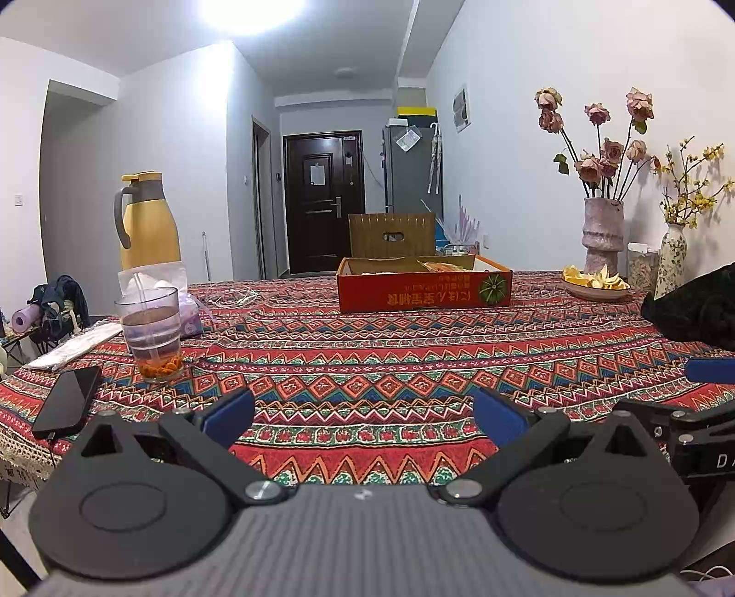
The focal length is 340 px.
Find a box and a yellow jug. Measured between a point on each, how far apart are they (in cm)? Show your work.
Box: at (368, 284), depth ~ 60.4 cm
Yellow jug: at (146, 228), depth ~ 57.6 cm
Gap across the image ~ 45.9 cm
Depth gap = 60.4 - 57.6 = 2.8 cm
Distance = sqrt(gap across the image**2 + depth gap**2) = sqrt(45.9**2 + 2.8**2) = 46.0 cm
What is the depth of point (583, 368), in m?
0.355
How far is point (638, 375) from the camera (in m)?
0.316
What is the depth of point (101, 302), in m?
2.922
